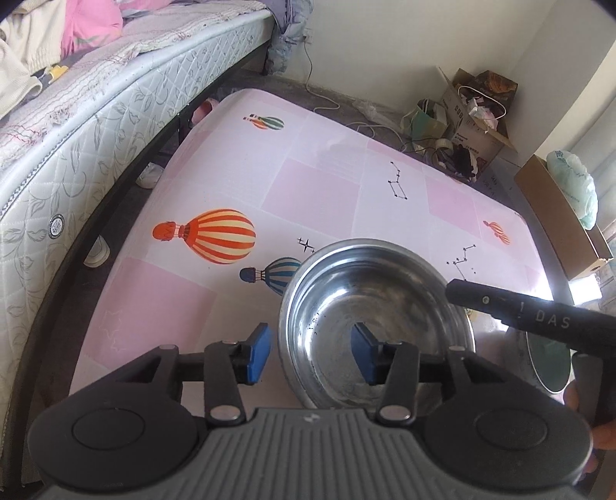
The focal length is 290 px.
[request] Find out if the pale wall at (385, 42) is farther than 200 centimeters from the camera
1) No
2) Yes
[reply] 1
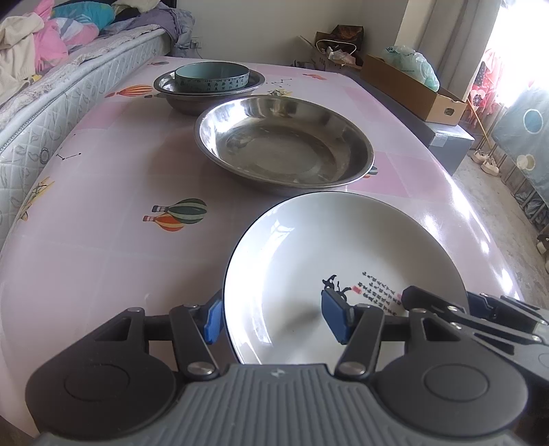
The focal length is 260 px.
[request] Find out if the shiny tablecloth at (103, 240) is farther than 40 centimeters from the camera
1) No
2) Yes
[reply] 1
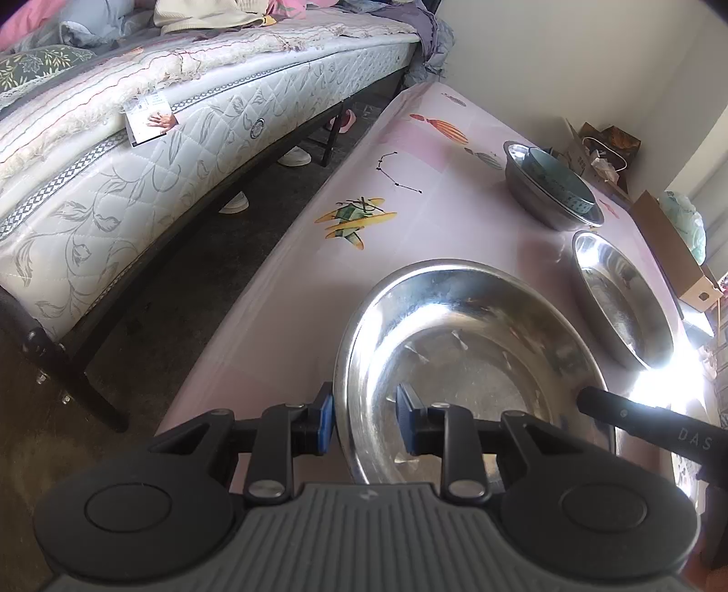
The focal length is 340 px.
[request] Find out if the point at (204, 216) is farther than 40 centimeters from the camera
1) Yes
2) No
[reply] 1
